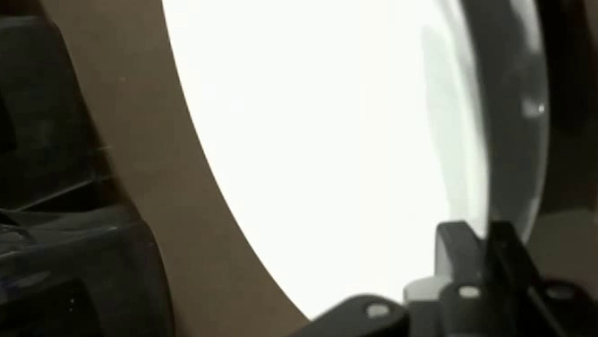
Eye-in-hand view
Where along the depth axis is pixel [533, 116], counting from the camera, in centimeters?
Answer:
Roughly 15.5 centimeters from the viewpoint.
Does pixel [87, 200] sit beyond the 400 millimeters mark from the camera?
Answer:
yes
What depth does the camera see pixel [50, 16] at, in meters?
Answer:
Approximately 0.588 meters.
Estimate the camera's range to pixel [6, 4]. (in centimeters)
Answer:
It's about 68.8 centimeters away.
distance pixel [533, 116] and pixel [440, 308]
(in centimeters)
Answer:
roughly 6.0 centimeters
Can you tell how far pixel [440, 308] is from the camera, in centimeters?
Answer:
Depth: 12.0 centimeters.
